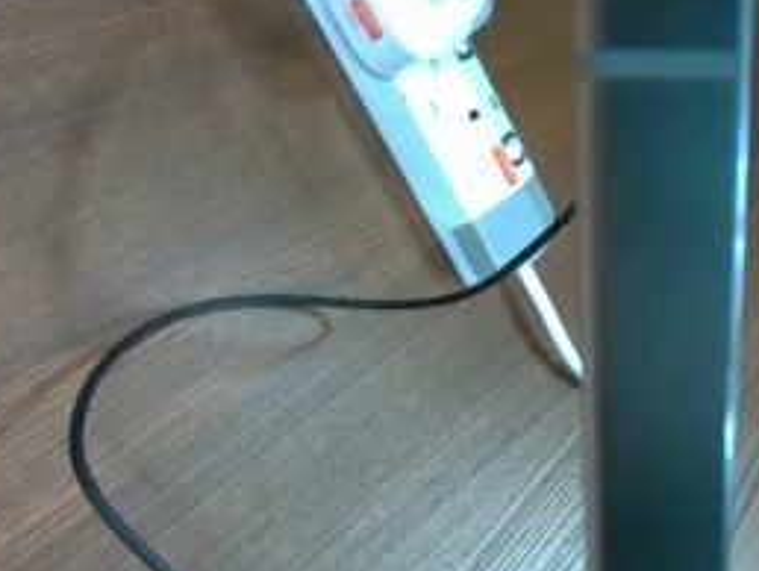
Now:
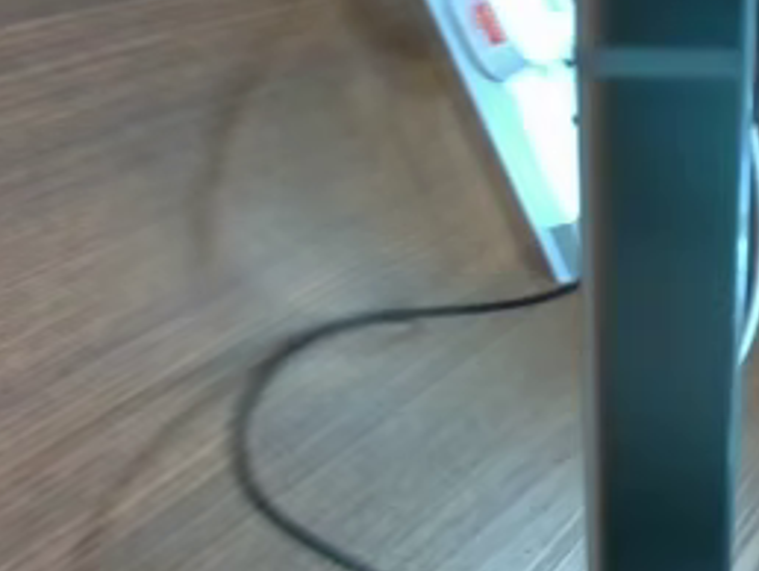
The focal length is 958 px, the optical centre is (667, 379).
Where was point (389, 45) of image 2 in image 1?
[265, 45]
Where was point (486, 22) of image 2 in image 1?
[363, 16]
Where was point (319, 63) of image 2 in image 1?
[185, 68]
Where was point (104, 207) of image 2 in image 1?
out of view
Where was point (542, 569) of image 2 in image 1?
out of view
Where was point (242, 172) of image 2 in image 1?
[103, 188]
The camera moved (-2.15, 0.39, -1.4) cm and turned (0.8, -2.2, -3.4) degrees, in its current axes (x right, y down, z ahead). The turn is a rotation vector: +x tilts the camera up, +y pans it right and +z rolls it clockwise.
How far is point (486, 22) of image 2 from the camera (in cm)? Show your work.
Same point in image 1: (363, 16)
Lens distortion: small
Without the rotation = (363, 16) rotated by (-0.8, 2.2, 3.4) degrees = (426, 19)
Disparity in x = 426 - 486 = -60 px
Pixels from centre = 426 - 667 = -241 px
Depth = (focal length * move right - pixels from centre * move ahead) / disparity = (958 * (-2.15) - (-241) * (-1.4)) / (-60) = (-2059.7 - 337.4) / (-60) = -2397.1 / (-60) = 40.0 cm
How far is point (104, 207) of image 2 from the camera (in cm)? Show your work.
Same point in image 1: out of view, so can't triangulate
Estimated depth ≈ 30.8 cm
